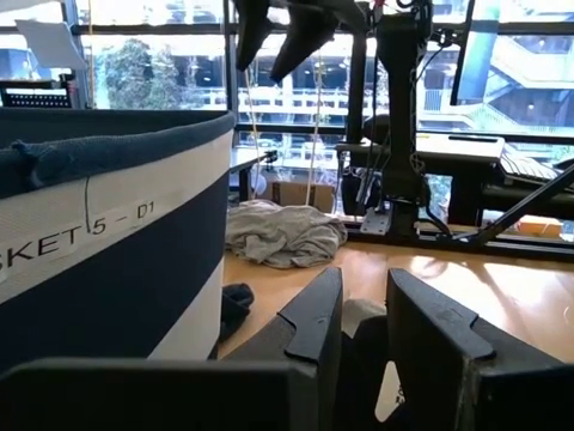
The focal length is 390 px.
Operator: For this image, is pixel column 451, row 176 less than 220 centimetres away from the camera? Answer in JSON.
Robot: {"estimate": true}
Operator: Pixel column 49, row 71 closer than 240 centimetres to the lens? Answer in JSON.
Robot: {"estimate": false}
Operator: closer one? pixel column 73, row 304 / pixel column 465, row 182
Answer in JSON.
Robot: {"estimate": "pixel column 73, row 304"}
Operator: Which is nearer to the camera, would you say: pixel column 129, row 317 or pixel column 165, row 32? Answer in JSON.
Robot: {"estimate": "pixel column 129, row 317"}
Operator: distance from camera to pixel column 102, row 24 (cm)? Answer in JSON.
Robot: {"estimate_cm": 358.6}
